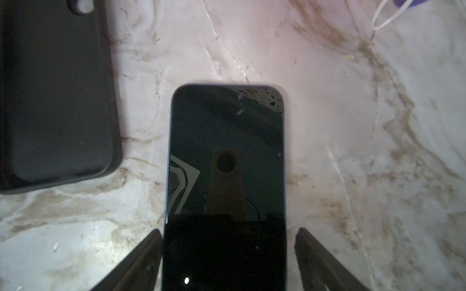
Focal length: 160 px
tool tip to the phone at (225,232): 3 mm
